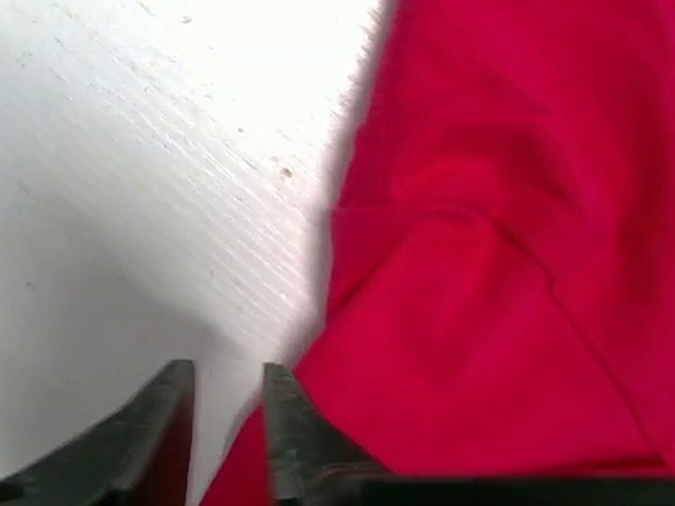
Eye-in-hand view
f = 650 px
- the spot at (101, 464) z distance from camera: 0.09 meters
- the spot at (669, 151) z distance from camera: 0.19 meters
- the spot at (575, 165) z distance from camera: 0.19 meters
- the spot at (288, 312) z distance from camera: 0.19 meters
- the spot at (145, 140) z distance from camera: 0.17 meters
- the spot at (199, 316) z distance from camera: 0.18 meters
